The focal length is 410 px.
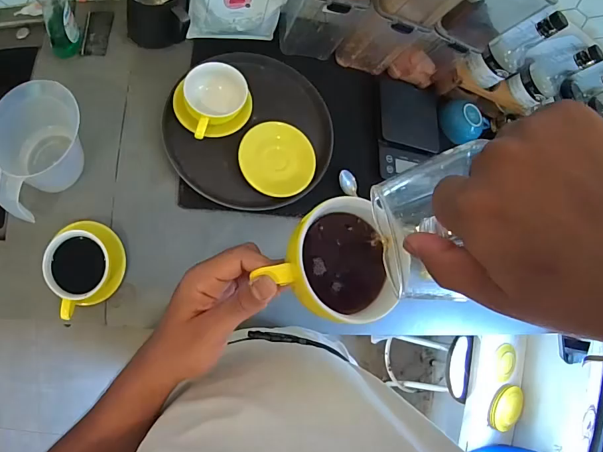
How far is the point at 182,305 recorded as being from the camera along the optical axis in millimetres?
286

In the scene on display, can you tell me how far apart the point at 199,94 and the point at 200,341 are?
1.414 ft

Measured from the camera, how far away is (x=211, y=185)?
24.11 inches

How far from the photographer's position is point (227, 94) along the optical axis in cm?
60.4

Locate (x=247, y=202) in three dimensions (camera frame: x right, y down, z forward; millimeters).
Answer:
(-82, -36, 624)

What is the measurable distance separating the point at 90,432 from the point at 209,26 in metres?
0.617

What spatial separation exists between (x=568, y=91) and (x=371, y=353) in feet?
3.990

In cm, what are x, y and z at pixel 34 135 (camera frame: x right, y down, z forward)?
(-38.2, -15.0, 49.6)

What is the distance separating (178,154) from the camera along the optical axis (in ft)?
1.968

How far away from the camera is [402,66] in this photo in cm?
75.3

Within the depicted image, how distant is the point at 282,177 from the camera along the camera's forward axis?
63.8 cm

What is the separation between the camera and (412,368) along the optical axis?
5.154 feet

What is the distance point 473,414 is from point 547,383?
0.902ft

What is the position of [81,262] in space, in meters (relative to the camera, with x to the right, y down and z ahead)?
(-0.294, 0.042, 0.492)

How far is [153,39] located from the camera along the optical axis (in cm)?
60.9

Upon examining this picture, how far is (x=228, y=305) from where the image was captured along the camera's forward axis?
0.280 meters
